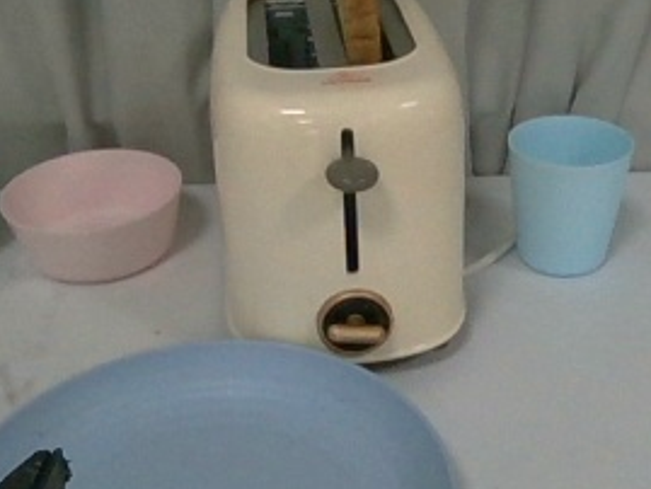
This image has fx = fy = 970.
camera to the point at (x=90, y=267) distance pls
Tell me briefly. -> Looks like 61 cm.
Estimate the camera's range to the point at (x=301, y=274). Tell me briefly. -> 49 cm from the camera.
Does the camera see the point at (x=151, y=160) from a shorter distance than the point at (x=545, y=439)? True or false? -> False.
